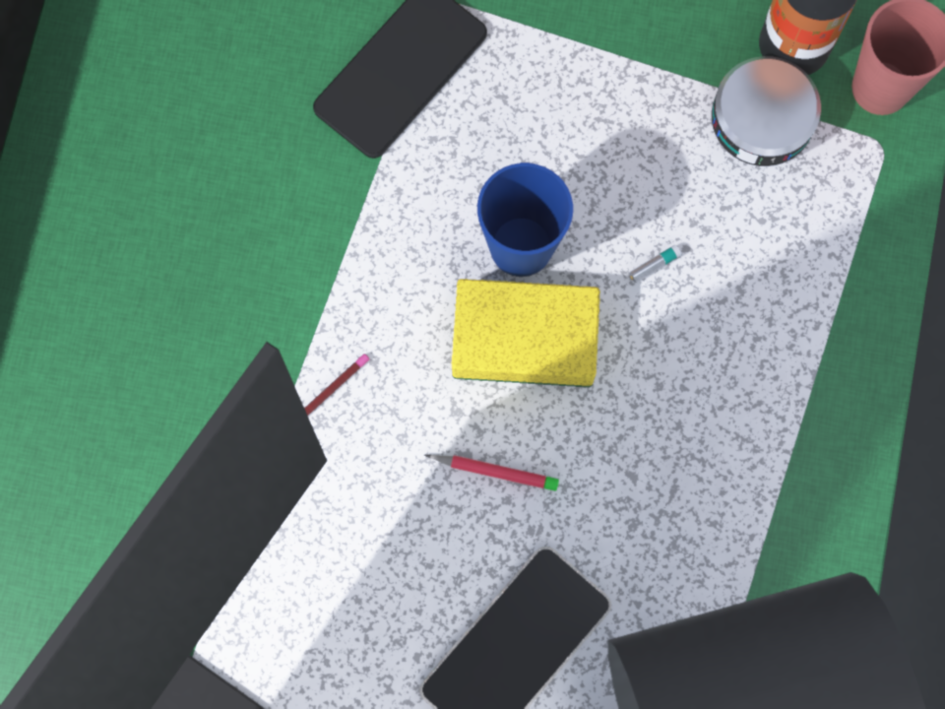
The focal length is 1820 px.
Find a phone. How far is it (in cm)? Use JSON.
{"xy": [399, 73], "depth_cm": 149.4}
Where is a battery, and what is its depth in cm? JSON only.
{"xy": [655, 263], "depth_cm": 145.6}
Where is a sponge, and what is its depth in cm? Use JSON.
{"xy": [526, 333], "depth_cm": 141.3}
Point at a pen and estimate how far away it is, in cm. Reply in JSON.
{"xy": [497, 471], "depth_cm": 141.7}
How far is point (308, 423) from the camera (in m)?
1.153
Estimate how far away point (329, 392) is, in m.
1.435
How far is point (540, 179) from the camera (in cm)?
139.5
